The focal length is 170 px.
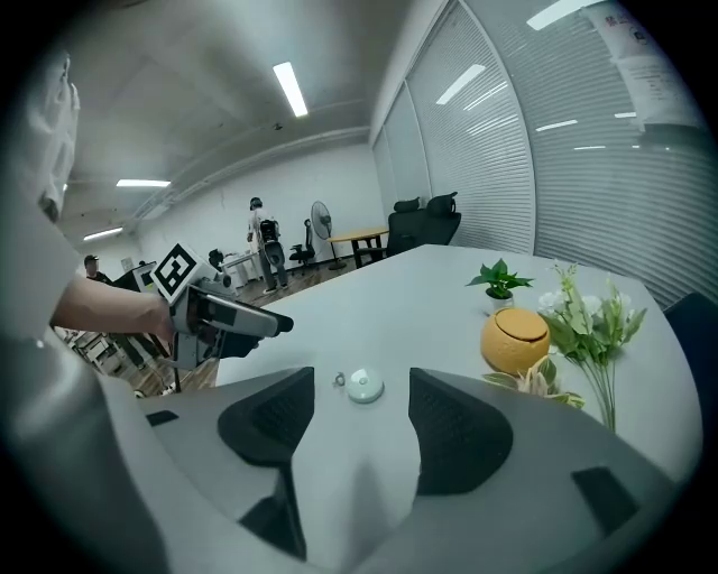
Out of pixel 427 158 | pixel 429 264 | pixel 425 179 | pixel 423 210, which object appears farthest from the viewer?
pixel 423 210

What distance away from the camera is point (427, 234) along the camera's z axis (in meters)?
1.217

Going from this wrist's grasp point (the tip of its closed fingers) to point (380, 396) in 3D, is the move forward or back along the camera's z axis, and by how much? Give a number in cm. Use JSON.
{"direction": "forward", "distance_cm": 9.3}

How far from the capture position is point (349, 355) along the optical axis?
281 mm

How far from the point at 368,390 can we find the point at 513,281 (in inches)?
11.91

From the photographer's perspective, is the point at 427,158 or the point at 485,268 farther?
the point at 427,158

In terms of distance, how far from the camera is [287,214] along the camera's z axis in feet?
11.866

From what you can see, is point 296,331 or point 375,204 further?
point 375,204

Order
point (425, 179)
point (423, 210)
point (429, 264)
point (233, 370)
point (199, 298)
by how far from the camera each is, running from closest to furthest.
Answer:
1. point (199, 298)
2. point (233, 370)
3. point (429, 264)
4. point (425, 179)
5. point (423, 210)

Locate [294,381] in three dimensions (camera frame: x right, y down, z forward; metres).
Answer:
(-0.031, 0.047, 0.073)

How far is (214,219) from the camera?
3.435 meters

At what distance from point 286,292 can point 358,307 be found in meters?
2.854

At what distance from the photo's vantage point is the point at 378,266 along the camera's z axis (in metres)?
0.719

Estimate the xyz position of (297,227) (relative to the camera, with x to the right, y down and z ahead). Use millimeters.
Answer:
(-1389, -1365, 3723)

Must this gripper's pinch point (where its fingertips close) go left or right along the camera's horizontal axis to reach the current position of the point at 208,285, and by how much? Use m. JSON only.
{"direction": "left", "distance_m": 0.187}

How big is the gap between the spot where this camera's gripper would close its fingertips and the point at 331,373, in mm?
172

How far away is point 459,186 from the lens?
1.102 m

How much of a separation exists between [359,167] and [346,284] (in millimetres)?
3896

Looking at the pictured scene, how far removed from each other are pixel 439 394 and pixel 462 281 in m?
0.460

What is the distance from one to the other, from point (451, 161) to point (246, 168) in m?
4.385

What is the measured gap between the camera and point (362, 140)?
3213 millimetres

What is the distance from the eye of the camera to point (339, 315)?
0.413 meters

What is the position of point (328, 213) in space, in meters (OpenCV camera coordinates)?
(-0.640, -1.577, 3.523)

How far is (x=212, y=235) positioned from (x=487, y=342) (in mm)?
5377

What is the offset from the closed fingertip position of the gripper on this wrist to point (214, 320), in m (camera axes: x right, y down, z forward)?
(-0.151, -0.014, 0.047)

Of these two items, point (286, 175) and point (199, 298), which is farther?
point (286, 175)

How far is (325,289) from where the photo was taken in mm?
588
